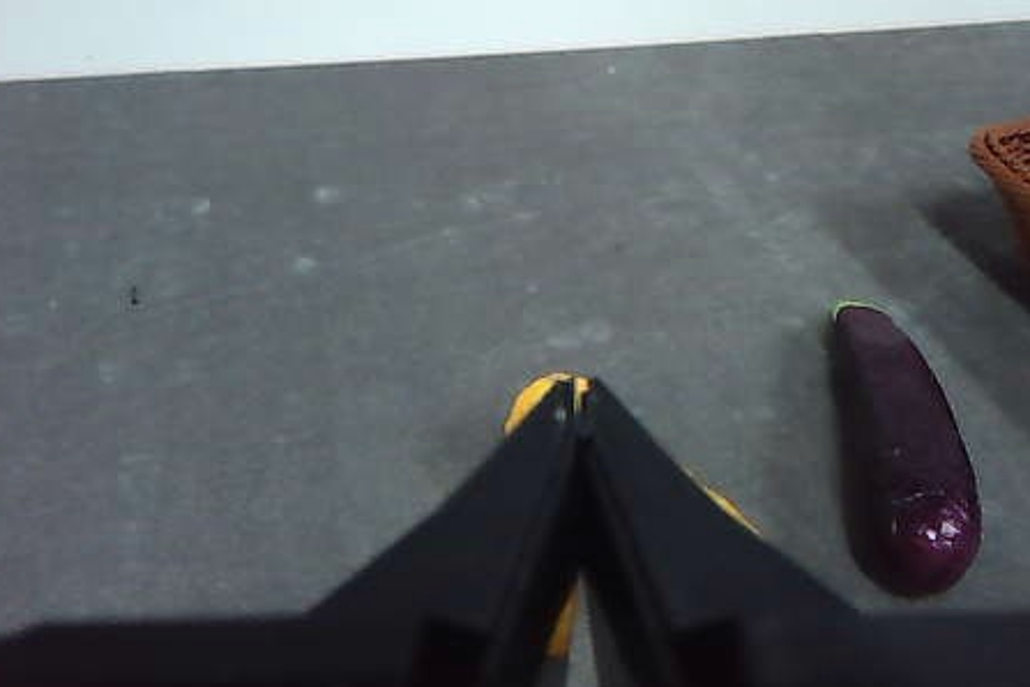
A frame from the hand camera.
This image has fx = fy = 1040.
Does the width of the dark purple eggplant exceed 4 inches? Reply YES or NO. Answer: NO.
Which way sideways should the dark purple eggplant move so that it sits halfway across the photo horizontally? Answer: Left.
